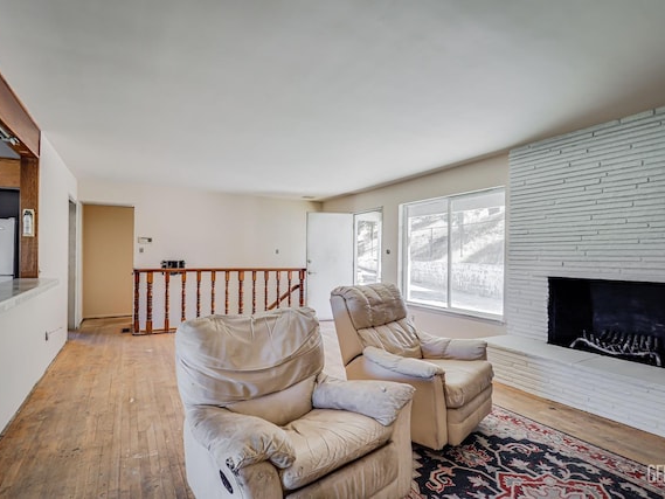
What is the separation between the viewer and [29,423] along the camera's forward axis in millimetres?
2666

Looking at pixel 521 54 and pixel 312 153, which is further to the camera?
pixel 312 153

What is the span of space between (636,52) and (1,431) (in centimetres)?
452

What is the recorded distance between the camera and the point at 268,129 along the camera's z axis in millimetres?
3364

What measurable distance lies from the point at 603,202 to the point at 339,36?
2.76 metres

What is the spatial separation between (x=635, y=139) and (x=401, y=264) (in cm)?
318

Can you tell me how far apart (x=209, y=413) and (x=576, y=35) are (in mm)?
2542

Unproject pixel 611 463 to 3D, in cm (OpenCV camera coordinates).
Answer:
(168, 129, 234)

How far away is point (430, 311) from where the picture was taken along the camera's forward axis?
17.0ft

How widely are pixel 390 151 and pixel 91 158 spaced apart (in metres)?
3.45

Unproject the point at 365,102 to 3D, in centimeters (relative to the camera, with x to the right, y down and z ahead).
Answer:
(24, -108, 279)

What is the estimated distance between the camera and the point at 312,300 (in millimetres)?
6652

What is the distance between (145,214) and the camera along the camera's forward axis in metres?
6.18

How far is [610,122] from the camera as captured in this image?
10.8 ft

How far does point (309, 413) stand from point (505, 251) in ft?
10.2

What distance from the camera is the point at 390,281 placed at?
5.93m

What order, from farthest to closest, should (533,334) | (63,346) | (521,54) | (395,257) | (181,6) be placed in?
(395,257) > (63,346) > (533,334) > (521,54) > (181,6)

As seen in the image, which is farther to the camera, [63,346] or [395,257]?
[395,257]

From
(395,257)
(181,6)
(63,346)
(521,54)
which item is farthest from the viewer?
(395,257)

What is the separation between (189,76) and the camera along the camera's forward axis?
7.80 feet

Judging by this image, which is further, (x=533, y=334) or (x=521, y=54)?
(x=533, y=334)

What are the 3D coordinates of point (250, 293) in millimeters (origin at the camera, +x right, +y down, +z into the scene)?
(-1524, 824, 6980)

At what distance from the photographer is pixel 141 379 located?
368 cm
